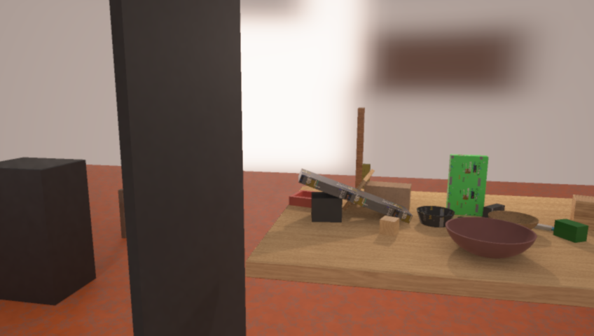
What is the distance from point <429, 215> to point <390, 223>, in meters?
0.101 m
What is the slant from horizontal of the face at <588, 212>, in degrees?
90 deg
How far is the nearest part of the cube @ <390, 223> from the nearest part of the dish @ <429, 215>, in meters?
0.069 m
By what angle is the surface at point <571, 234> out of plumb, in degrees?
0 deg
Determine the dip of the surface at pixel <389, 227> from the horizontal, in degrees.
90 deg
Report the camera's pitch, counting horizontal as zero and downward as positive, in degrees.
10 deg
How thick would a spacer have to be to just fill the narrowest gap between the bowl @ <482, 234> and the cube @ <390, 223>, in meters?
0.089 m
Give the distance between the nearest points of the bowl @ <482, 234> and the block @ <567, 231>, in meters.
0.113 m
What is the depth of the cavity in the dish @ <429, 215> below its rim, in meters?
0.025 m
